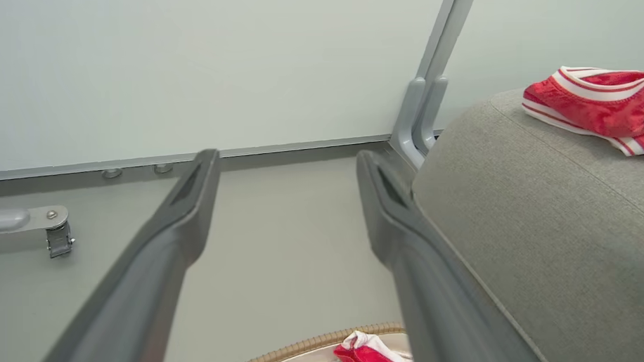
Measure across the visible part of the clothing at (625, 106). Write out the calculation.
Actual size ≈ 8.8 cm
Edge pixels: (619, 149), (631, 71)
Size in pixels = √((631 − 619)² + (149 − 71)²) = 79 px
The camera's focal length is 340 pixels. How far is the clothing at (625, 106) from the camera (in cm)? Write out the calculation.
Distance = focal length × actual size ÷ size in pixels = 340 × 8.8 ÷ 79 = 37.9 cm
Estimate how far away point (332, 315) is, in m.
0.55
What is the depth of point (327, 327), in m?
0.53
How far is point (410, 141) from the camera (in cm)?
83.7
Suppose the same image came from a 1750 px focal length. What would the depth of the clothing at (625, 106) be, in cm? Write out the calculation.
Distance = focal length × actual size ÷ size in pixels = 1750 × 8.8 ÷ 79 = 194.9 cm
